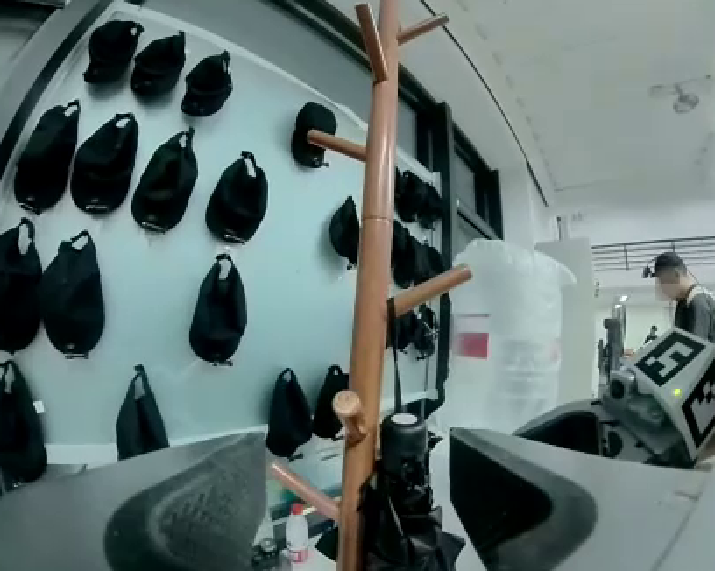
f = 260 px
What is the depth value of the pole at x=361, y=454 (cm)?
21.6
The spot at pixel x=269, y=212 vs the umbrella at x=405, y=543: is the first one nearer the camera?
no
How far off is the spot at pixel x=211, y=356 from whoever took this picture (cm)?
61.0
